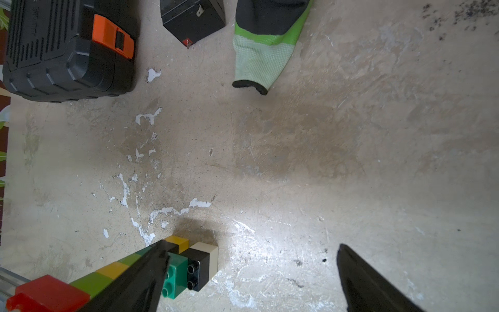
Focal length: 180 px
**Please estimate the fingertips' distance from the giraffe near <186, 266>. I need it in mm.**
136 mm

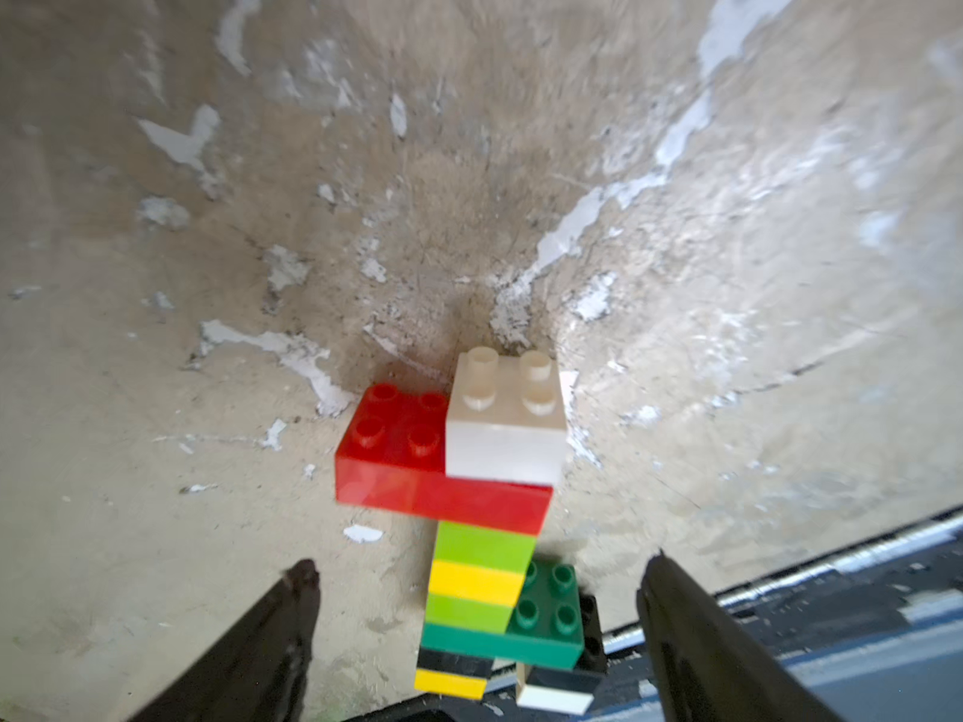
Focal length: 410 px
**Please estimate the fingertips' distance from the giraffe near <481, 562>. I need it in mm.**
43 mm

